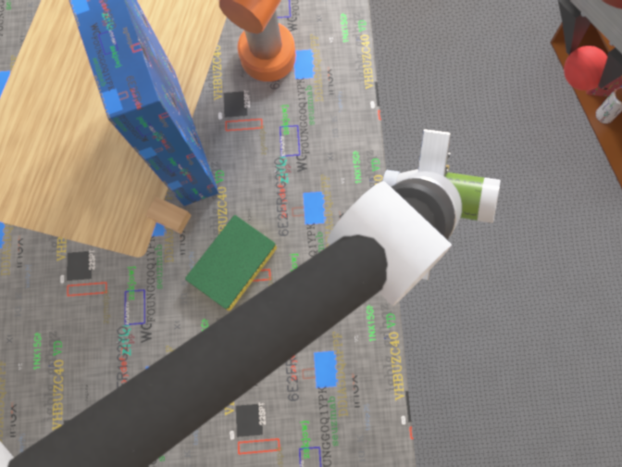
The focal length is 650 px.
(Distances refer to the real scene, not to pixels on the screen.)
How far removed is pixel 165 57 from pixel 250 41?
11.2 centimetres

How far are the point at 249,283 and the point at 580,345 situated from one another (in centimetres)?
122.0

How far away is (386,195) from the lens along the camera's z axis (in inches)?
15.31

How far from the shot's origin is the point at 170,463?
0.802m

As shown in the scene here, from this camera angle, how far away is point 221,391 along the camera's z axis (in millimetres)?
328

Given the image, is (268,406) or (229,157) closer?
(268,406)

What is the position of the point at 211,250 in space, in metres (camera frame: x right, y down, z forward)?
(-0.127, 0.022, 0.838)

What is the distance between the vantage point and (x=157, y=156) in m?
0.709

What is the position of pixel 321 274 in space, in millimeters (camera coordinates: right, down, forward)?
(6, 23, 362)

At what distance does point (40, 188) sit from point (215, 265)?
0.270 meters

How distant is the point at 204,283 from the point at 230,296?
0.037 metres

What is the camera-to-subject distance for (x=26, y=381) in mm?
836

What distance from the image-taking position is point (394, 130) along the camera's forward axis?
6.208 feet

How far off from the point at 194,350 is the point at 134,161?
2.020 feet

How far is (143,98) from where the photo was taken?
60.5cm

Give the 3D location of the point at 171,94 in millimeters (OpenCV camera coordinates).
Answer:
(-157, -156, 741)

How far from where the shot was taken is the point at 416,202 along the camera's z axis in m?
0.453

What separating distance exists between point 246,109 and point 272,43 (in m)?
0.104

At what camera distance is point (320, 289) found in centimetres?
35.8
